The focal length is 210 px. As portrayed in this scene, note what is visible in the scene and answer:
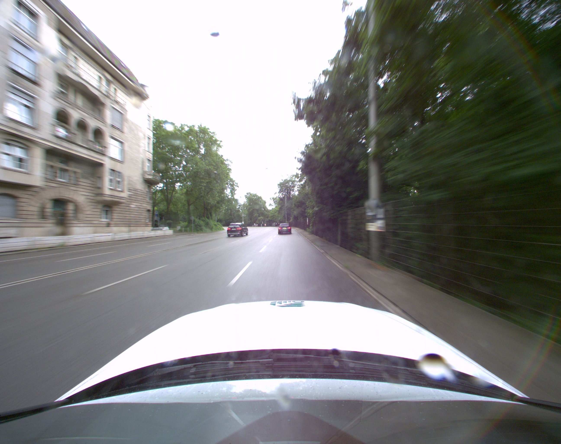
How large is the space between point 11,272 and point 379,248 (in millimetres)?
13045

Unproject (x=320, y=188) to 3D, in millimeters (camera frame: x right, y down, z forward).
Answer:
(1969, -1746, 11526)

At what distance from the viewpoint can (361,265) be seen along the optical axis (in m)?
6.52

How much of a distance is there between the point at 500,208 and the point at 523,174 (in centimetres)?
109

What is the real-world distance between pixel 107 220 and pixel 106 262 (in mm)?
18861

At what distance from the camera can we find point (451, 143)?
3.62m

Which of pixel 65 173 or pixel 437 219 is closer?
pixel 437 219

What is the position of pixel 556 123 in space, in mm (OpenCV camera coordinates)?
(3004, -1054, 2320)

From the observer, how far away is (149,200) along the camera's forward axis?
98.1 ft

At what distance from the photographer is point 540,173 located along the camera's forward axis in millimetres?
2420

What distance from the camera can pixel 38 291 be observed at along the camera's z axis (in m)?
4.94

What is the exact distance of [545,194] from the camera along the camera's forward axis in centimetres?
257

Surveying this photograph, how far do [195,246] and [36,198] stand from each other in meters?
13.5

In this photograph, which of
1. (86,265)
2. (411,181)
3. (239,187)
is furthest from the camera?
(239,187)

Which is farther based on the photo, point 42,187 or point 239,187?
point 239,187

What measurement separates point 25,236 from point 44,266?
12519 mm

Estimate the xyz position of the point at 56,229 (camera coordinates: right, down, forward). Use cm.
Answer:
(-1976, 79, 1820)

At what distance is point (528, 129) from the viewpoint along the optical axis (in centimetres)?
247

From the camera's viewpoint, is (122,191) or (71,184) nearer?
(71,184)

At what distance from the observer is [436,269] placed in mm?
5535

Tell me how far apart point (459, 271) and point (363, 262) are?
99.0 inches

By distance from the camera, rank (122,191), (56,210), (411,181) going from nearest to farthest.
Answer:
(411,181)
(56,210)
(122,191)

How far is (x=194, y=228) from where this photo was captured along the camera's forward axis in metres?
46.4
